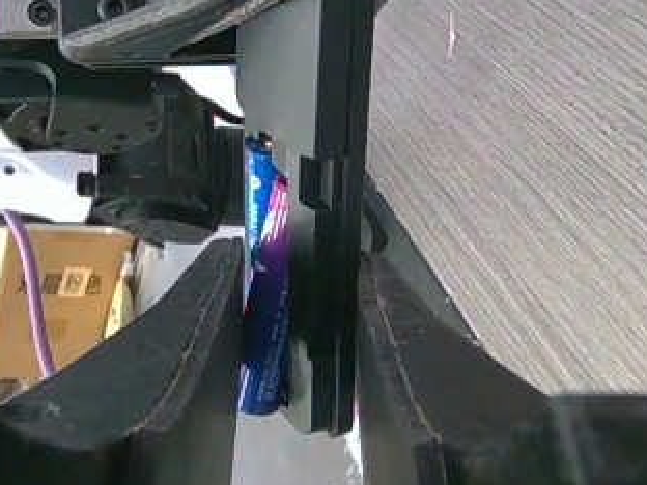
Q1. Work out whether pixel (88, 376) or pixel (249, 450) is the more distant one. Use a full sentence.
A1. Of pixel (88, 376) and pixel (249, 450), the camera is farther from pixel (249, 450).

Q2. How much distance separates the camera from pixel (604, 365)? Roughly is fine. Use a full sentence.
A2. In this image, the depth of pixel (604, 365) is roughly 30cm.

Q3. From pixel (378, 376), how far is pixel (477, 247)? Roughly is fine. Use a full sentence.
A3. Measured in 3D, the distance from pixel (378, 376) to pixel (477, 247) is 28cm.

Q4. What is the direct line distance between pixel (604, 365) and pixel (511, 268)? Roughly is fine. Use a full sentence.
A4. The distance from pixel (604, 365) to pixel (511, 268) is 6cm.

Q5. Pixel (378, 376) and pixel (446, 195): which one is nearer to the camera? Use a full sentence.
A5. Of pixel (446, 195) and pixel (378, 376), the one nearer the lens is pixel (378, 376).

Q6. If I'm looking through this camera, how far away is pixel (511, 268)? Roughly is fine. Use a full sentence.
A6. From the lens, pixel (511, 268) is about 35cm away.

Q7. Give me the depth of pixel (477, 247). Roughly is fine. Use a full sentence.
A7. The distance from the camera to pixel (477, 247) is 37cm.

